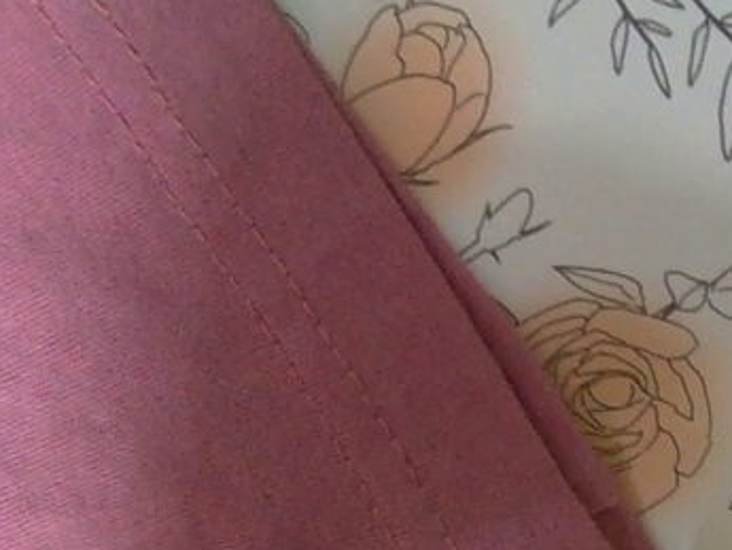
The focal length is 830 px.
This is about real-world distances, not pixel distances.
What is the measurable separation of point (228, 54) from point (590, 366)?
0.05 m

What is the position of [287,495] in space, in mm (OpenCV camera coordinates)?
(-9, 26, 97)

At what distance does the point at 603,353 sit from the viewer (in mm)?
88

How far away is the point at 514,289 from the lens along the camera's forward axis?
0.09 metres

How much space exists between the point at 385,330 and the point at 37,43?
5.0 cm

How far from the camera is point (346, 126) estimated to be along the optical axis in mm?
90

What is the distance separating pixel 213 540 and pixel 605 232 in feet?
0.19

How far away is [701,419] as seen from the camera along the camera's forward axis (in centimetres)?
8.6

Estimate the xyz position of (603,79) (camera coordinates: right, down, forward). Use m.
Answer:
(0.025, -0.020, 0.084)

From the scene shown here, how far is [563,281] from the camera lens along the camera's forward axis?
8.8 cm

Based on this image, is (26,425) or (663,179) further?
(26,425)

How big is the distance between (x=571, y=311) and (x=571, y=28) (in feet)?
0.10

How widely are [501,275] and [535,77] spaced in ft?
0.07

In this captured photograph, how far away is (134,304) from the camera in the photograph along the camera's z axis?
98mm

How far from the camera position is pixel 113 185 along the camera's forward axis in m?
0.10

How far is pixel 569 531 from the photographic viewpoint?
89 mm

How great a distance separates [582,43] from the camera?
0.275 feet

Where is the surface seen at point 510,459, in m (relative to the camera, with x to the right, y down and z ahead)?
(0.016, 0.020, 0.090)

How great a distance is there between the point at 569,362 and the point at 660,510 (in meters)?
0.02
